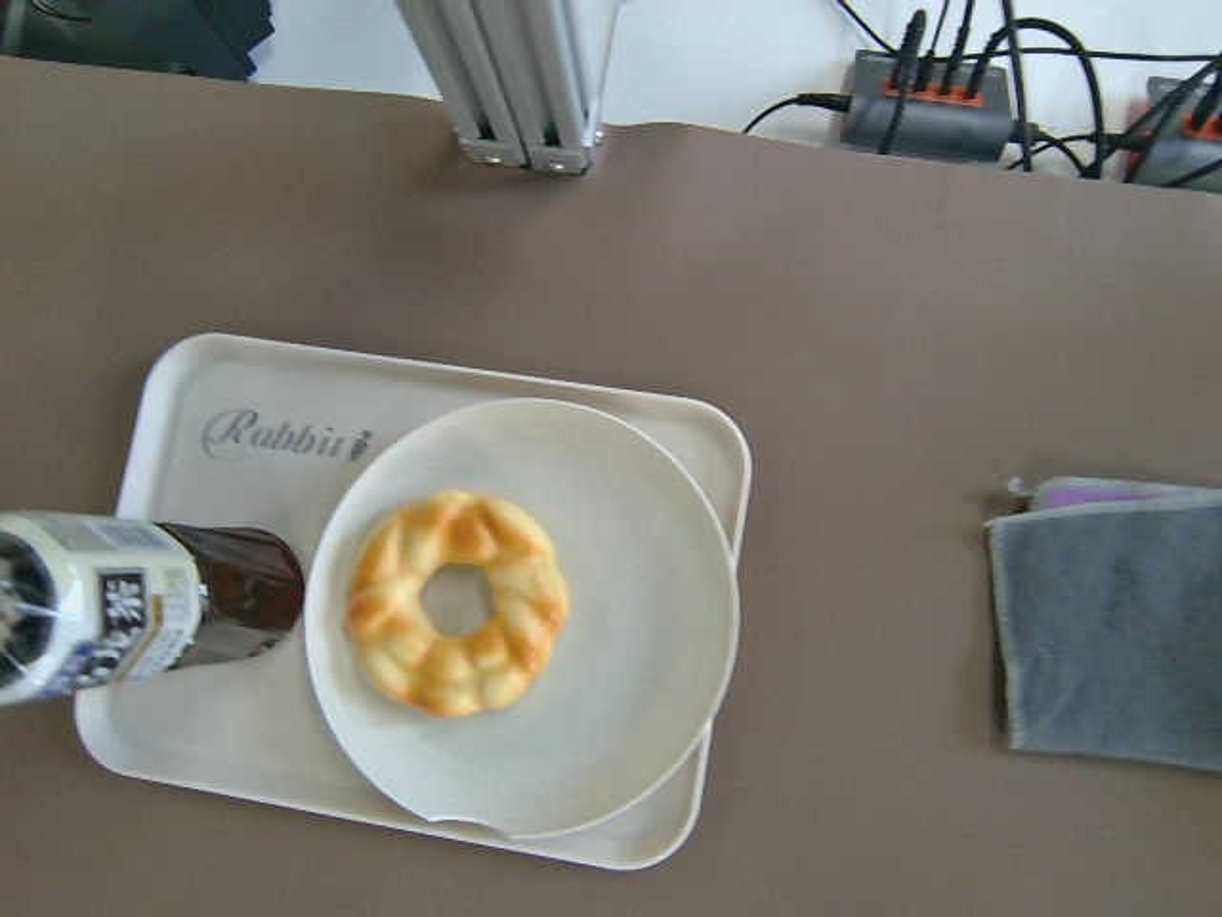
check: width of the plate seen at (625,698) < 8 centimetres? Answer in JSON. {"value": false}
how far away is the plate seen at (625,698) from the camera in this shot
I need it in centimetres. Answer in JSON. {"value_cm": 41.6}
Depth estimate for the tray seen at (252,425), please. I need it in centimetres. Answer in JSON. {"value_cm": 45.2}
